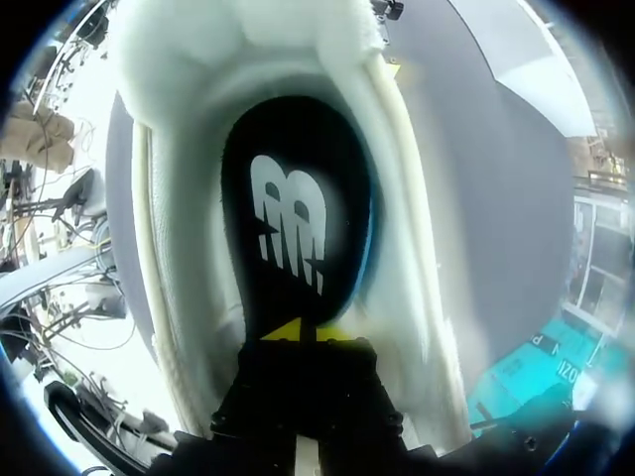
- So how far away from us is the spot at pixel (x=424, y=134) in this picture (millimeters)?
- Roughly 116mm from the viewpoint.
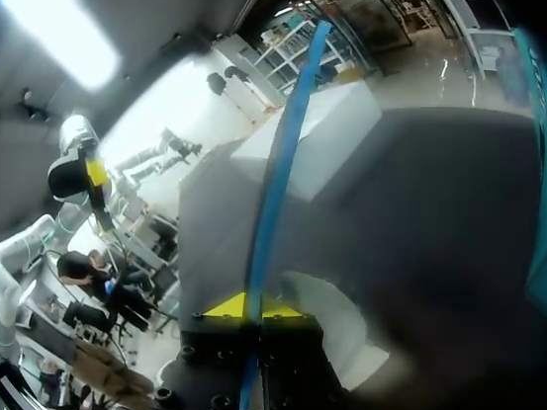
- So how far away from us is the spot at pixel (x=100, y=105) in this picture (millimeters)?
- Roughly 2686mm from the viewpoint.
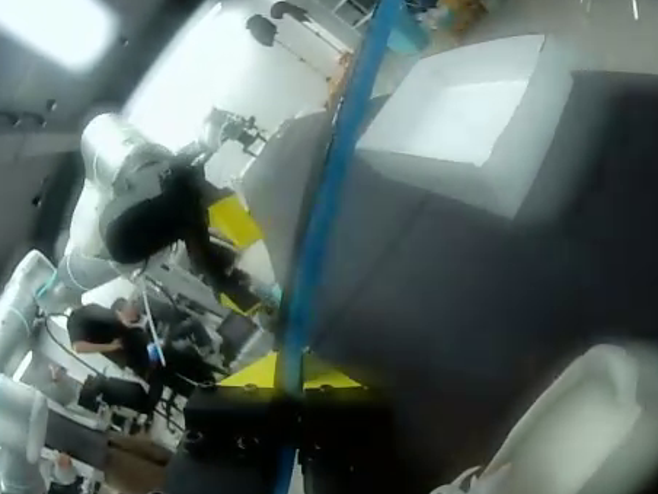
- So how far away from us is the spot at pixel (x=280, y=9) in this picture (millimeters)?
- Roughly 3530mm from the viewpoint.
